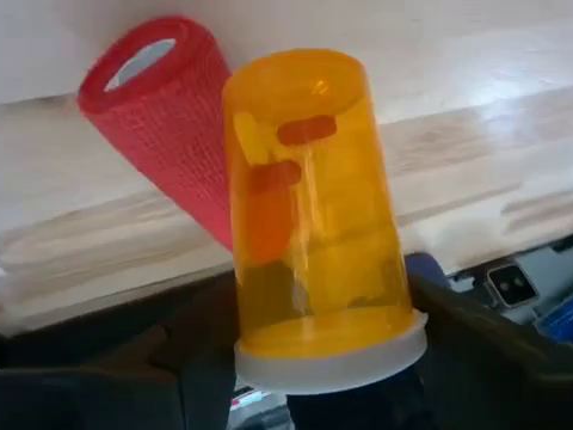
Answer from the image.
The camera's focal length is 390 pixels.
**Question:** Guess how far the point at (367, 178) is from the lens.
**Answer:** 8.5 centimetres

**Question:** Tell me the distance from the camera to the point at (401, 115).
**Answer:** 20.1 centimetres

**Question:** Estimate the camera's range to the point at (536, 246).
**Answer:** 46.5 centimetres

